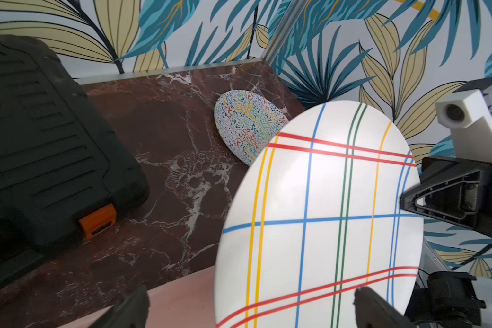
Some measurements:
<question>Still short of the plate @ 320,235 after the jaws advance 12 cm straight ahead? (yes/no)</question>
<answer>No.</answer>
<question>L/R offset to the plate @ 320,235 from the tips? Roughly is fine. Tell me briefly.</question>
<answer>Around 6 cm right.</answer>
<question>How much distance separates the camera from the black tool case @ 43,177? Roughly is fine. Answer in a sentence.</question>
<answer>The black tool case @ 43,177 sits about 23 cm away.</answer>
<question>Is the black tool case @ 43,177 leftward or rightward of the gripper? Tell me briefly.</question>
<answer>From what I can see, left.</answer>
